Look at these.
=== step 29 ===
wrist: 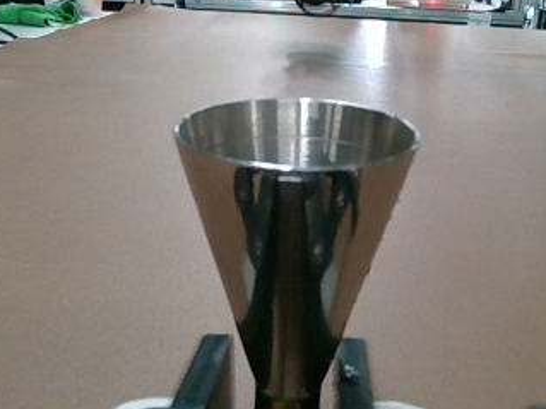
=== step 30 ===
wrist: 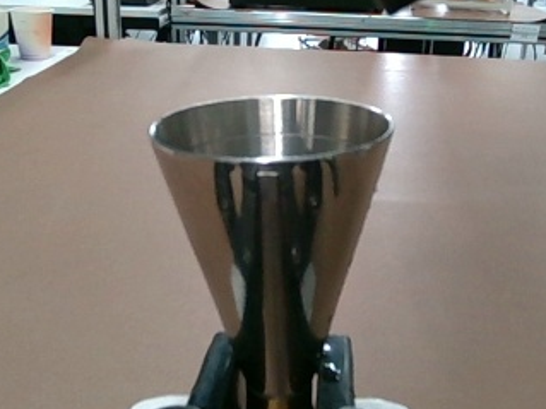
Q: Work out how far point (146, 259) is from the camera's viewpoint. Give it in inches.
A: 20.1 inches.
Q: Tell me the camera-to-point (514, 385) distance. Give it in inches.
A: 14.9 inches.
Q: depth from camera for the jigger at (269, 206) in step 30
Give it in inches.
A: 4.5 inches.
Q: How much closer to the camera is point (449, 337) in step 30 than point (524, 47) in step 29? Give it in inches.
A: 32.9 inches.
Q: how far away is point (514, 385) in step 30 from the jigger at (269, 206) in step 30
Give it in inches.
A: 12.4 inches.
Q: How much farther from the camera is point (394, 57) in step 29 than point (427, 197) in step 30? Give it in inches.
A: 16.6 inches.
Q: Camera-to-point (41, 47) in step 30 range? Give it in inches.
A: 48.0 inches.
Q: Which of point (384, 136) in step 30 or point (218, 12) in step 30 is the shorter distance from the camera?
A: Point (384, 136) in step 30.
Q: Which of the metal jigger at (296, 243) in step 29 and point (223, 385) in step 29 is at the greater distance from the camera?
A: Point (223, 385) in step 29.
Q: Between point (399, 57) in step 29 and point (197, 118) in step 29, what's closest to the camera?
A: Point (197, 118) in step 29.
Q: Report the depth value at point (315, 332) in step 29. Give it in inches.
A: 5.0 inches.
